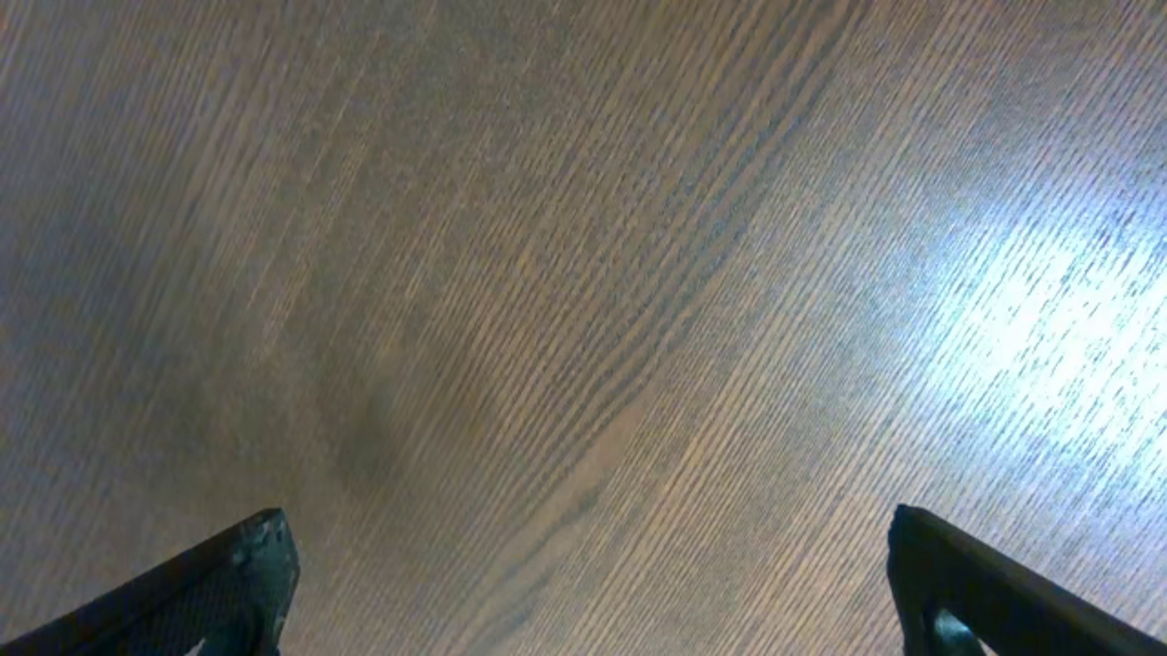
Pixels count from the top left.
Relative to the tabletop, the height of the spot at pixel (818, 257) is 0.00m.
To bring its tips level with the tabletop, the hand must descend 0.12m.
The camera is 0.21m above the tabletop.
